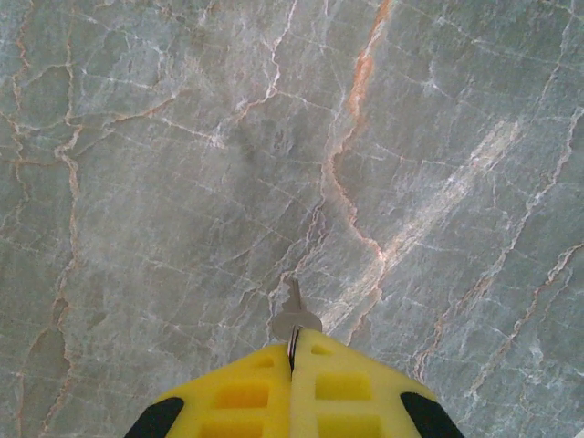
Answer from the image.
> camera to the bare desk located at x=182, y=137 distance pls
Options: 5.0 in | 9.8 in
5.0 in
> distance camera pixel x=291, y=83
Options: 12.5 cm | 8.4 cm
12.5 cm
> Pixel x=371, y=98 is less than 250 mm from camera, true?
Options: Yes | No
Yes
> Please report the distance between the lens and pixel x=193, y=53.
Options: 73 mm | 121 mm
121 mm
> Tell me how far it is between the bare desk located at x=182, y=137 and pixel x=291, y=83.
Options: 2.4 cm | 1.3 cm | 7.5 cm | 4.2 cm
4.2 cm
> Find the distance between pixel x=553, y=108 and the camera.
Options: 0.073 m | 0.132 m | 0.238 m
0.132 m
